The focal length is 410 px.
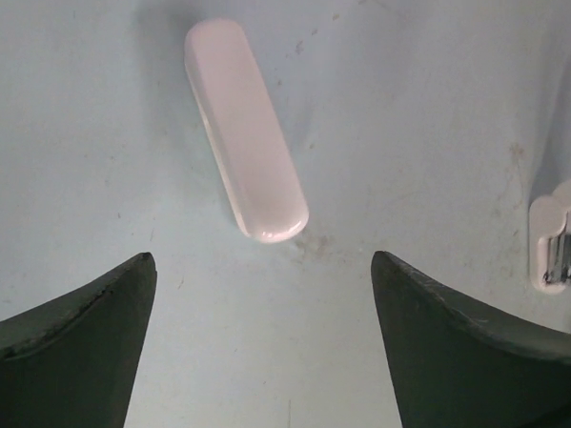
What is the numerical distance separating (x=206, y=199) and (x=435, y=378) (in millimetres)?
154

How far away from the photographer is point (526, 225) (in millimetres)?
276

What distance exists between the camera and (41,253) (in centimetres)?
20.2

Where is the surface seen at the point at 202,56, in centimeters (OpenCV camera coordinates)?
(-3.6, -6.9, 17.8)

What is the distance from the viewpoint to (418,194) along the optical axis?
0.831ft

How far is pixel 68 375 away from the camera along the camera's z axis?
0.272ft

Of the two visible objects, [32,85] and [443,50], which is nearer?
[32,85]

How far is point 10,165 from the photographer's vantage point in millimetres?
195

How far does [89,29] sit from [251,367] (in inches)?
7.88

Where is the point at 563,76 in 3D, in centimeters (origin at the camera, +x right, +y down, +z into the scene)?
(18.2, -9.0, 27.3)

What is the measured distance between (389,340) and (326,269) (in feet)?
0.36

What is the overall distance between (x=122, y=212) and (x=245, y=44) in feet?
0.34

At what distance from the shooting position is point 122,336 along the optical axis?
114mm

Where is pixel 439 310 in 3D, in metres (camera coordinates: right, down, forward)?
(0.035, 0.022, 0.093)

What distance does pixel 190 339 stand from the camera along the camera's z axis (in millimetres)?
225

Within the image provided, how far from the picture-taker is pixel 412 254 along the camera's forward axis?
0.838 feet

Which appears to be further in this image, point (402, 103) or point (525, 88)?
point (525, 88)

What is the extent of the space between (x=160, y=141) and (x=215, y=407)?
0.15m

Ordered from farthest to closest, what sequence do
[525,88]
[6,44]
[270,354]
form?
[525,88], [270,354], [6,44]

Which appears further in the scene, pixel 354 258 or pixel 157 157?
pixel 354 258

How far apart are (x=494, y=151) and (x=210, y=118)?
0.19 meters

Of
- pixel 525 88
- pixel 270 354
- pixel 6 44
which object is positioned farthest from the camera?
pixel 525 88

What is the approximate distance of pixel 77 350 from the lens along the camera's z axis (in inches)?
3.41
